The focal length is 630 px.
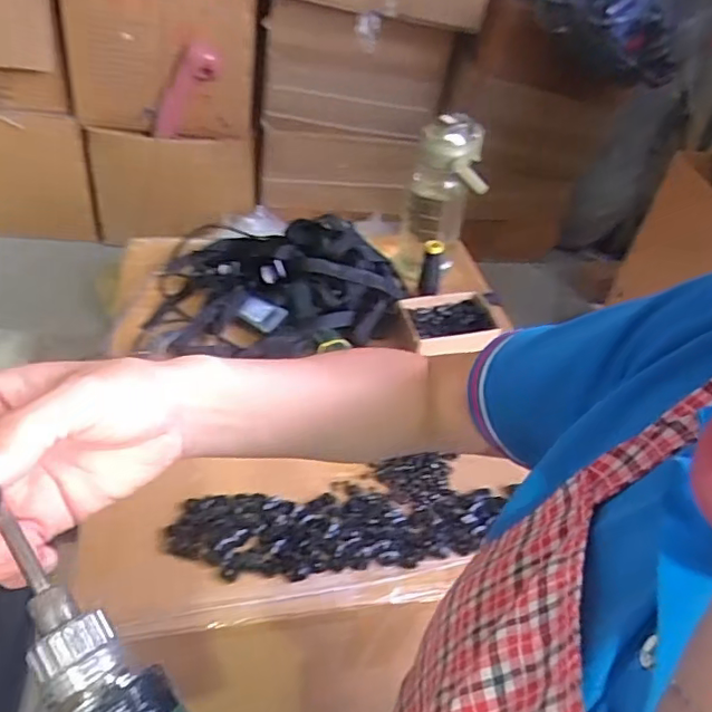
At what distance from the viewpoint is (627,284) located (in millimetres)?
1618

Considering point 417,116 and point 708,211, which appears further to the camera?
point 417,116

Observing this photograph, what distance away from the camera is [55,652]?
0.630 ft

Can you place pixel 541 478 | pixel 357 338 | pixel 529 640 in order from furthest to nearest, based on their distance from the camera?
pixel 357 338 > pixel 541 478 > pixel 529 640

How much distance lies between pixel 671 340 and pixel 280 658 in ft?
1.69

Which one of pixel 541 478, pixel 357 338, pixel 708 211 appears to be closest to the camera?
pixel 541 478

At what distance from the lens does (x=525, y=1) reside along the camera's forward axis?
2231mm

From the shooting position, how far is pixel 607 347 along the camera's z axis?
32.6cm

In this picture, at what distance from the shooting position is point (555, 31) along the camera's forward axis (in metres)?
2.04

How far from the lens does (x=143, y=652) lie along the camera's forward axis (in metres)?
0.57

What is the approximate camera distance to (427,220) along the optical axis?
105.7 cm

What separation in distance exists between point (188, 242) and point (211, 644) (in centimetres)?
67.4

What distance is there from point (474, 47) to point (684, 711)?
2.47 m

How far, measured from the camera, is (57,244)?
244.9 centimetres

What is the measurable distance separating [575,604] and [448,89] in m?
2.43

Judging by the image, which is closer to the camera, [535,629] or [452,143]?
[535,629]

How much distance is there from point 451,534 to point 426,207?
562 mm

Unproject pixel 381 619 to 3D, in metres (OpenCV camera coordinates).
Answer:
(0.025, 0.264, 0.631)

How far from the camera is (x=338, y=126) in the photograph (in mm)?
2381

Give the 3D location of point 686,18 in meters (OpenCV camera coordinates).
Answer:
(1.237, -1.262, 2.358)

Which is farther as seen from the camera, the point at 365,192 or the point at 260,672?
the point at 365,192

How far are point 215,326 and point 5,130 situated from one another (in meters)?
1.82

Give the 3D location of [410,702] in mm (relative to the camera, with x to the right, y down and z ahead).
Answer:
(25, 157, 286)
